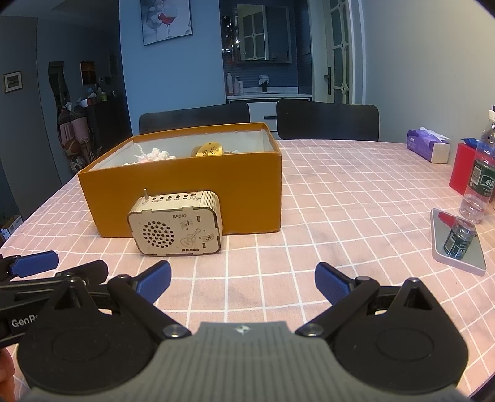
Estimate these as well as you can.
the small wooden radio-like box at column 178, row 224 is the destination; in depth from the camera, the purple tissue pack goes closer
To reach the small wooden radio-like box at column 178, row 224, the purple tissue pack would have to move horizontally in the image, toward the left.
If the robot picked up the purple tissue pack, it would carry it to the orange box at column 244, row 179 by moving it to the left in the frame.
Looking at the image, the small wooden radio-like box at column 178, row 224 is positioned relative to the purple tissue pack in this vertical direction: down.
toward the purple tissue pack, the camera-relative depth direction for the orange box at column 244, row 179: farther
